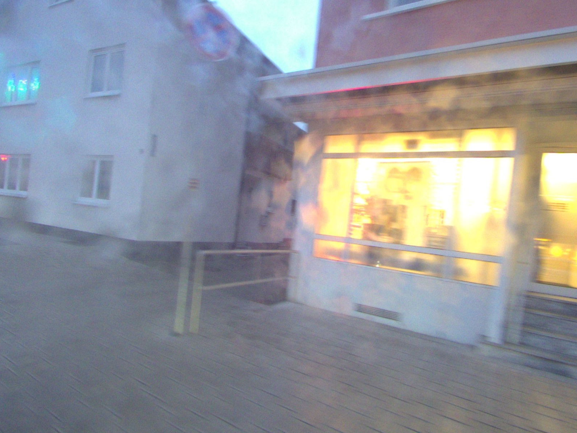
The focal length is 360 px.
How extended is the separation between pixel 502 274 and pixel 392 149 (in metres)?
2.27

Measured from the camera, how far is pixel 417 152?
5.39 m

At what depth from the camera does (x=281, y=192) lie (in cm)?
1472

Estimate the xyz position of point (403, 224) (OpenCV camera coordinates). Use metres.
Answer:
(1.74, 0.13, 5.49)

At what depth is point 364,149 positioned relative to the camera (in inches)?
228

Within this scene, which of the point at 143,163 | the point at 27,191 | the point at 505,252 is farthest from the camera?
the point at 27,191

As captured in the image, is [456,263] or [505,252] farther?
[456,263]

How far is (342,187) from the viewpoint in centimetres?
604

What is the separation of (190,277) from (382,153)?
16.1ft

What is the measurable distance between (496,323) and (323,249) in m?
2.72

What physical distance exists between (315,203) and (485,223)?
2566 mm

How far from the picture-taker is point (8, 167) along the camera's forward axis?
11.2 metres

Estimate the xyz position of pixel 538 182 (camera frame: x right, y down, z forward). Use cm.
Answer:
(376, -48, 553)

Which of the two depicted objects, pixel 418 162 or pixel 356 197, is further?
pixel 356 197

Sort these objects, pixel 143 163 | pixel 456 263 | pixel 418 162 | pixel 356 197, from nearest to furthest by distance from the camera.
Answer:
pixel 456 263
pixel 418 162
pixel 356 197
pixel 143 163

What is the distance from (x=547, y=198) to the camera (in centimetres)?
548

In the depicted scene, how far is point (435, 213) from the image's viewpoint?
5.34 meters

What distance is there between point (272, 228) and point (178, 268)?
242 inches

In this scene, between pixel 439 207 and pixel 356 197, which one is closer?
pixel 439 207

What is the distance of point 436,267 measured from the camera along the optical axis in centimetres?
520

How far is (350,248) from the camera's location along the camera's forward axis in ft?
19.1

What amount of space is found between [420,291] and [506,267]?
3.72 feet

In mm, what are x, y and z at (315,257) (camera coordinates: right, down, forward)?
(457, 682, 6086)
